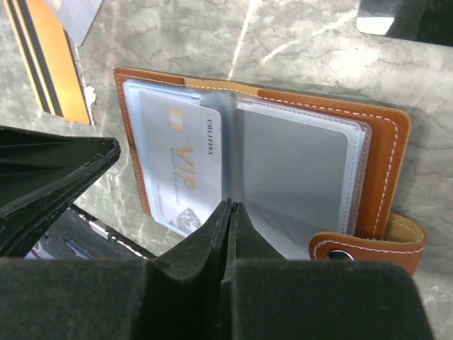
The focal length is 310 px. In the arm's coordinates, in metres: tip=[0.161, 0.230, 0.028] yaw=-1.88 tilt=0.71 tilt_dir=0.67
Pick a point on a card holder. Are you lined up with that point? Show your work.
Card holder: at (274, 120)
Spot straight below the gripper: (252, 190)
Error right in the picture ≈ 0.016 m
Error up in the picture ≈ 0.044 m
Picture right, in the arm's axes = (cos(yaw), sin(yaw)) = (cos(-1.88), sin(-1.88)) = (-0.304, -0.953)
Picture up, in the arm's axes = (-sin(yaw), cos(yaw)) = (0.953, -0.304)
Move = error right * picture right + error up * picture up = 0.016 * (-0.304, -0.953) + 0.044 * (0.953, -0.304) = (0.037, -0.029) m
Target = tip + move = (0.161, 0.230) + (0.037, -0.029) = (0.198, 0.201) m
Distance to move = sqrt(0.037^2 + (-0.029)^2) = 0.047 m
Lined up (within 0.02 m)? 0.047 >= 0.02, so no
